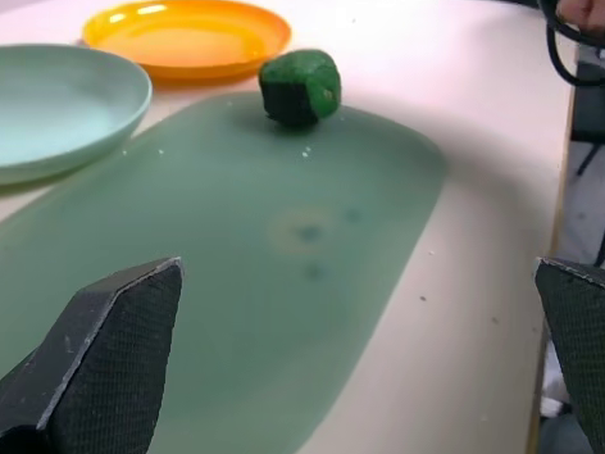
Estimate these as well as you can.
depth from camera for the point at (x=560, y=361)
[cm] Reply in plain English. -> The point at (x=560, y=361) is at a depth of 9.2 cm.
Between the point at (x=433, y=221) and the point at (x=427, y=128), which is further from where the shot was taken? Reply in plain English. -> Of the point at (x=427, y=128) and the point at (x=433, y=221), the one farther from the camera is the point at (x=427, y=128).
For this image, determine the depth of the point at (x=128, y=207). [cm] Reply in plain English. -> The point at (x=128, y=207) sits 29.7 cm from the camera.
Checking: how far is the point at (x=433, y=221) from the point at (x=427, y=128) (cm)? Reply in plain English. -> The point at (x=433, y=221) and the point at (x=427, y=128) sit about 11.8 cm from each other.
